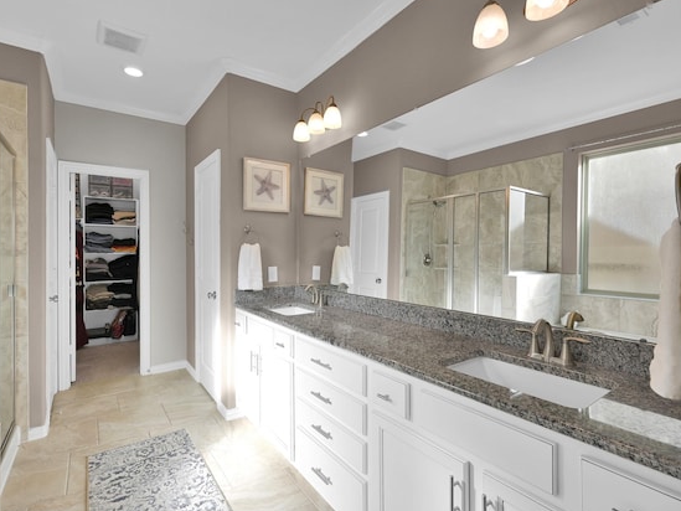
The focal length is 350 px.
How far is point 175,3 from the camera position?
202 centimetres

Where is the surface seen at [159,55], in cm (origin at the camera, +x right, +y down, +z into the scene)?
(-135, -149, 255)

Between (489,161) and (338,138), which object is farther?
(338,138)

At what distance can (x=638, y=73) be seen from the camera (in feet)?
4.04

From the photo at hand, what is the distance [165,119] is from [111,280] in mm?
2526

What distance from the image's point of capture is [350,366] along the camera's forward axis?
1.58 m

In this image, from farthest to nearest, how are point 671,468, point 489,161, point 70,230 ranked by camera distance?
point 70,230, point 489,161, point 671,468

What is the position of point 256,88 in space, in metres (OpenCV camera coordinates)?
(-0.68, -1.34, 2.78)

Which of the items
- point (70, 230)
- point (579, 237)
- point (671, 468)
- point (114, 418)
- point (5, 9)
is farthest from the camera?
point (70, 230)

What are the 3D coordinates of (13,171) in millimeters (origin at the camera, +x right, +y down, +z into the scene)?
(-2202, -562, 2252)

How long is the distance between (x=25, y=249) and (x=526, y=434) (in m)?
3.02

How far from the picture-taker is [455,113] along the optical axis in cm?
182

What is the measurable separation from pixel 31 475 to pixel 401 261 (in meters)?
2.51

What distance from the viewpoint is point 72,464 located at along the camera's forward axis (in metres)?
2.10

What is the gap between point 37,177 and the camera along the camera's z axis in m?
2.37

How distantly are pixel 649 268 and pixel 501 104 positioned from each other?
2.94ft

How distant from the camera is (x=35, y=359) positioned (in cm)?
238

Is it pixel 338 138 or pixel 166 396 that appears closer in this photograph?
pixel 338 138

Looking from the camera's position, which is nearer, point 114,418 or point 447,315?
point 447,315

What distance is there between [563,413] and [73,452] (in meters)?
2.79

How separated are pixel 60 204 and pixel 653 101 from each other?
4023 millimetres

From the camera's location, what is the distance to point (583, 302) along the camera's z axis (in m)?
1.38

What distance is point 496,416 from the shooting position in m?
1.04
